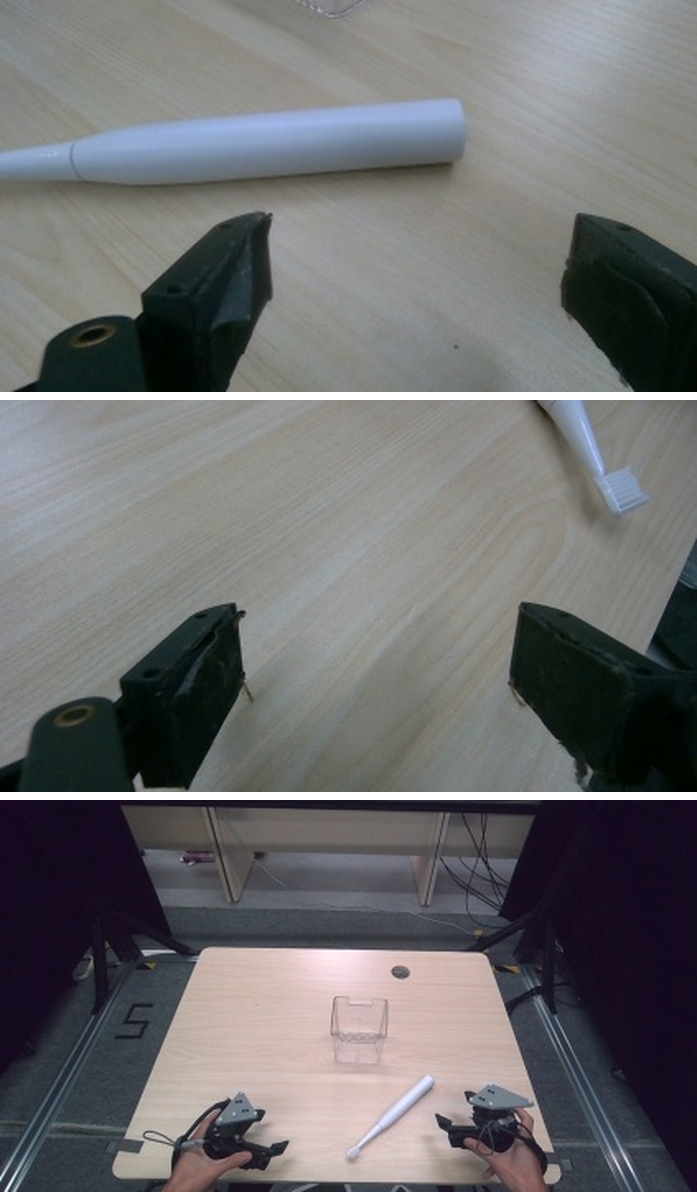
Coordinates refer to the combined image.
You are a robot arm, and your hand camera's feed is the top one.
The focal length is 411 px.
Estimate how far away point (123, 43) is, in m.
0.22
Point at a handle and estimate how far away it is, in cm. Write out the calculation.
Position in the image: (264, 142)
Opposite edges: (221, 118), (226, 180)
Span in pixels = √((226 − 221)² + (180 − 118)²) = 62 px
Physical span ≈ 2.4 cm
Distance from the camera = focal length × physical span ÷ span in pixels = 411 × 2.4 ÷ 62 = 15.9 cm
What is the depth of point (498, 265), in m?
0.15
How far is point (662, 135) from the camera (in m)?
0.18
